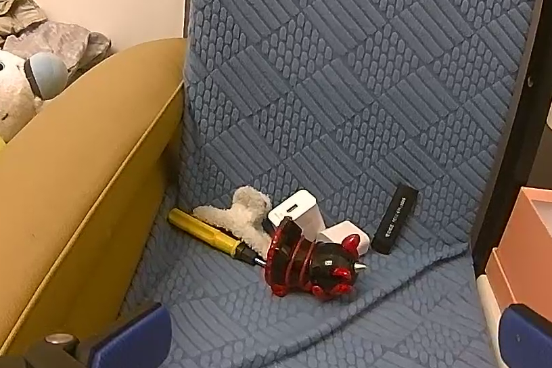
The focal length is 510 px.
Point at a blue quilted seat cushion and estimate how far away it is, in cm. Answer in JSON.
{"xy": [338, 105], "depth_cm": 57.6}
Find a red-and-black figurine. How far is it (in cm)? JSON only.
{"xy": [312, 266], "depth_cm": 53.0}
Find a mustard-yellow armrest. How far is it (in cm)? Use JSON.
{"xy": [19, 240], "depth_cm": 31.3}
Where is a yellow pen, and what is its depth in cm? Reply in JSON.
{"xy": [210, 233], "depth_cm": 57.6}
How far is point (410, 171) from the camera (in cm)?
61.6
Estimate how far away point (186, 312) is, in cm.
48.5
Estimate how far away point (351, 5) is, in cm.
52.4
